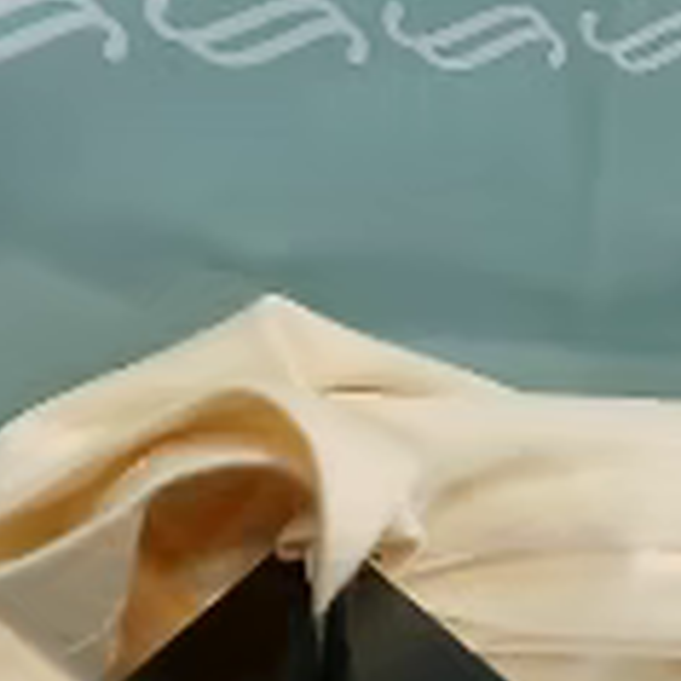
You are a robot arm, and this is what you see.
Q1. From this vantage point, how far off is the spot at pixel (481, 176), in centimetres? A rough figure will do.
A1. It's 20cm away.

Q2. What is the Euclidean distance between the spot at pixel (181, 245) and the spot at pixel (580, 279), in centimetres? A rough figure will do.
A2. My estimate is 7cm.

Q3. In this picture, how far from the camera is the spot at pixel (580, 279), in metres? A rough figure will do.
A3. Its depth is about 0.22m.

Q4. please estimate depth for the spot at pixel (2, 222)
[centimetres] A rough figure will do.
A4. I'd say 17cm.

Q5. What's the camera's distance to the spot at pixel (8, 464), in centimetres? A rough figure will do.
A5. Around 16cm.

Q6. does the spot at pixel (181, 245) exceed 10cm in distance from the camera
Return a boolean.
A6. true

